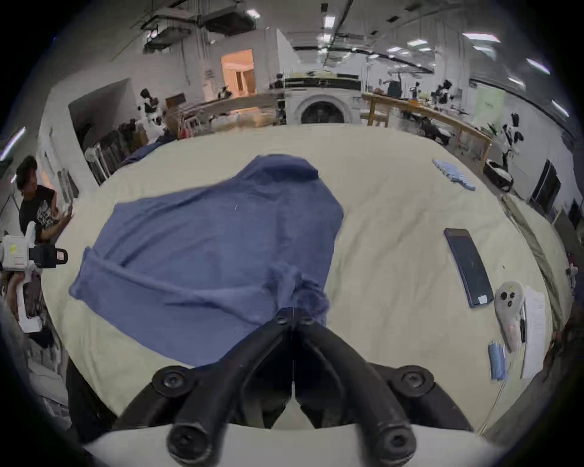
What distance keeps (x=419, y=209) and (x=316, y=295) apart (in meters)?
0.30

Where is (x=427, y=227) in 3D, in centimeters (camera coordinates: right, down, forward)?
(26.1, -1.1, 26.7)

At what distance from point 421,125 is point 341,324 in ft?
15.34

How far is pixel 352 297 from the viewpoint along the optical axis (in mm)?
204

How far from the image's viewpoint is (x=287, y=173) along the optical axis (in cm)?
34.6

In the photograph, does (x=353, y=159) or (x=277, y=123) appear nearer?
(x=353, y=159)

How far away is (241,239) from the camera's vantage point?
0.901 feet

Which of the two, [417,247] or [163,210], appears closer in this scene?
[417,247]

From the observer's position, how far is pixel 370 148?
1.709ft

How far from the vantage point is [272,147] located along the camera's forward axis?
54.9 centimetres

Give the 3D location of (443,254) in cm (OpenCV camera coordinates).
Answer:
(26.6, 3.6, 22.5)

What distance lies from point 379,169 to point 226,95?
3.71 m

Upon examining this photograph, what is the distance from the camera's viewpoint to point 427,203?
0.32 metres

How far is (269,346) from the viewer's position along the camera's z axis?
7.3 cm

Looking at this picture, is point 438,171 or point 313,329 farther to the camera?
point 438,171

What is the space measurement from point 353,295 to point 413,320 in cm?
9.1

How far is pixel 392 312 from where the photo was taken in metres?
0.18
